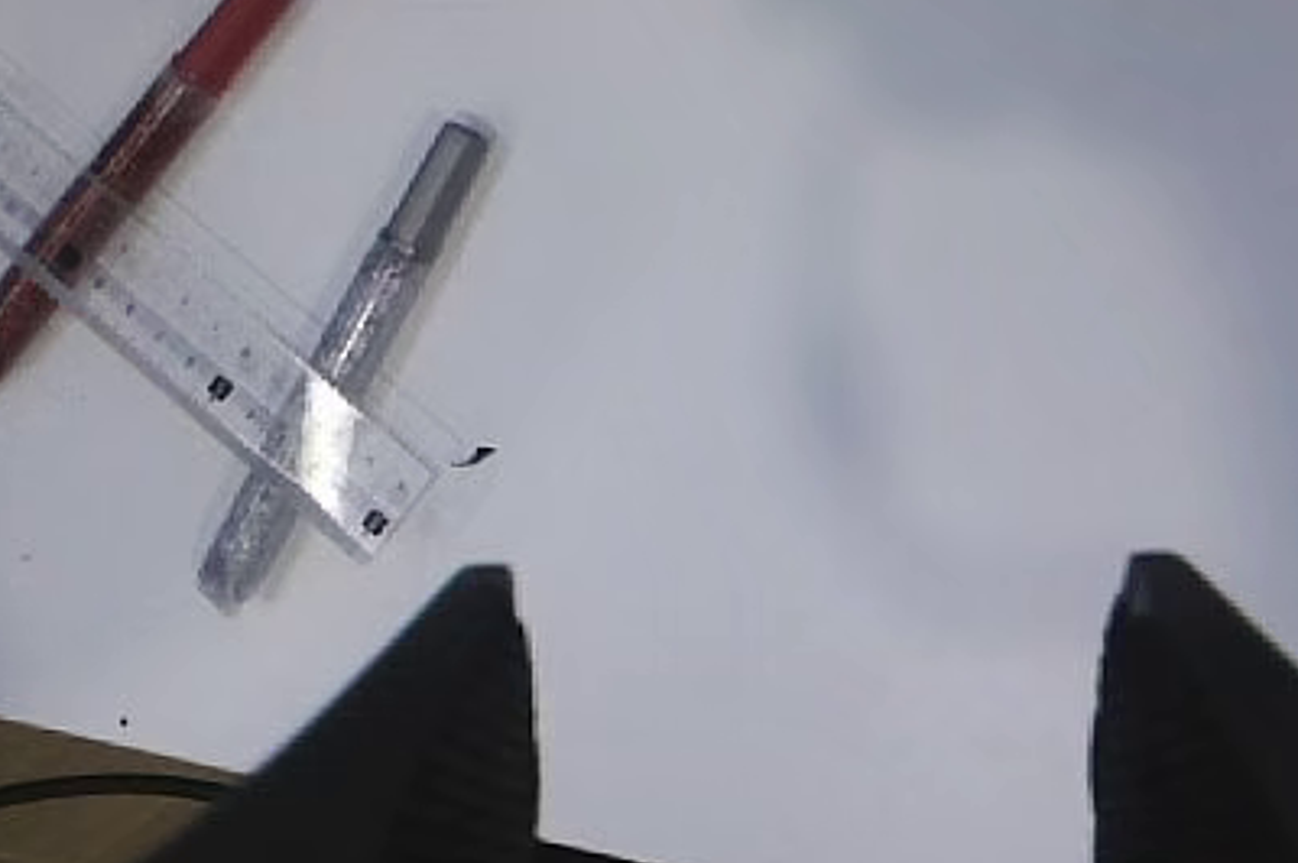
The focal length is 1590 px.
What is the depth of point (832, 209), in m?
0.369
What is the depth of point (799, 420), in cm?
37.0
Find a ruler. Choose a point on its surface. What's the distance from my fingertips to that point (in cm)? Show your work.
Where the fingertips would meet: pixel (805, 603), depth ~ 12.1 cm
Ruler: pixel (160, 296), depth ~ 39.0 cm
Ahead = object depth - fingertip depth = 39.0 - 12.1 = 26.9 cm
Right of the fingertips ~ -15.9 cm
Down from the fingertips ~ -1.9 cm
Straight-line distance = sqrt(ahead**2 + right**2 + down**2) = sqrt(26.9**2 + (-15.9)**2 + (-1.9)**2) = 31.3 cm
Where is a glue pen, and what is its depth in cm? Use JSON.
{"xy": [206, 69], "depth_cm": 38.5}
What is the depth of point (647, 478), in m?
0.376
